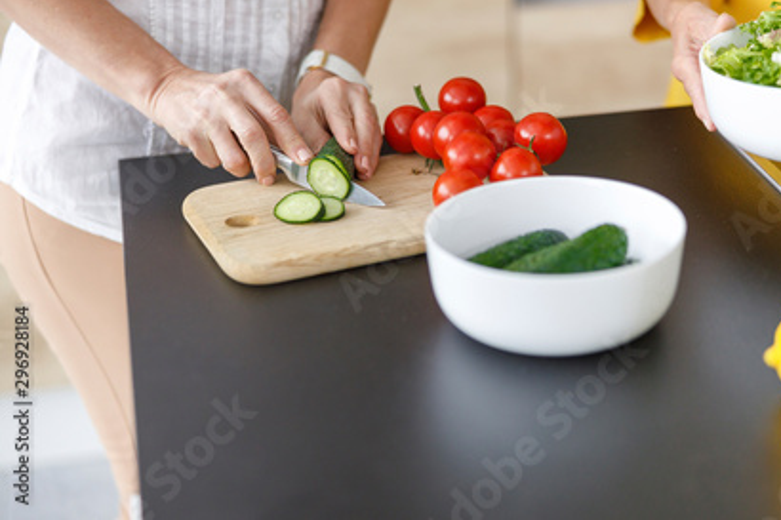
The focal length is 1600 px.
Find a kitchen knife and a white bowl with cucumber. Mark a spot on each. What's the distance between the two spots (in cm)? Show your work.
Kitchen knife: pixel (301, 180), depth ≈ 150.9 cm
White bowl with cucumber: pixel (555, 263), depth ≈ 119.1 cm
Offset across the image ≈ 23.2 cm
Depth offset = 150.9 − 119.1 = 31.8 cm
Total distance = √(offset across the image² + depth offset²) = √(23.2² + 31.8²) = 39.4 cm
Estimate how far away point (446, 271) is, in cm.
120.0
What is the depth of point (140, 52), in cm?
156.9
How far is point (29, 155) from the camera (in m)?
1.648
